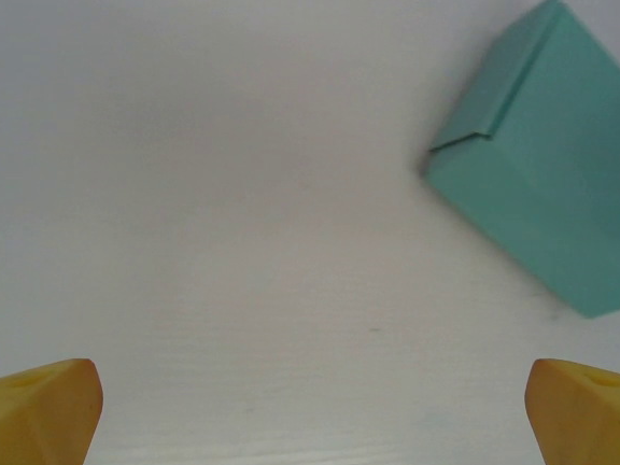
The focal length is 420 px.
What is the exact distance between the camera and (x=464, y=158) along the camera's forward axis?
0.207 metres

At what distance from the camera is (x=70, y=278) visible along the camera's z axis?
17.5 cm

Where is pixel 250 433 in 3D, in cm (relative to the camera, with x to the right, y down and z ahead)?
(-2.8, 9.3, 19.6)

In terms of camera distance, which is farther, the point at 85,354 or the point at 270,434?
the point at 270,434

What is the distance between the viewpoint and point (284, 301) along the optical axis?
20.5cm

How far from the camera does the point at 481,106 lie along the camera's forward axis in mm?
212

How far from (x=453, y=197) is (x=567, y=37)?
0.099m

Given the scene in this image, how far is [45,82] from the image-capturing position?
0.576 feet

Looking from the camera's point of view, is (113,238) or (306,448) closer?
(113,238)

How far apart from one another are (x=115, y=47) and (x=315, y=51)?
0.097m

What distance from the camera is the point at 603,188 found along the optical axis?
0.703 ft

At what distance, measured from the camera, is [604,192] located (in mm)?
214

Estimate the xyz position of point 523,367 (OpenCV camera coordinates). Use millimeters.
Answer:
(128, 81, 253)

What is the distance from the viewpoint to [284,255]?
20.6 centimetres

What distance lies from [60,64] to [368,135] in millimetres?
148

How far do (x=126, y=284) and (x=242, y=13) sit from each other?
0.141 meters

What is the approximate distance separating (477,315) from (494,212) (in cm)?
6.1

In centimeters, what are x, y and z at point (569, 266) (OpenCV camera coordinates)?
(14.3, 1.9, 23.0)

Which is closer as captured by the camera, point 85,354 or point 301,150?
point 85,354

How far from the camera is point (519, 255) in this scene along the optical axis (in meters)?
0.242

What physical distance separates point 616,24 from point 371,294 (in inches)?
10.97
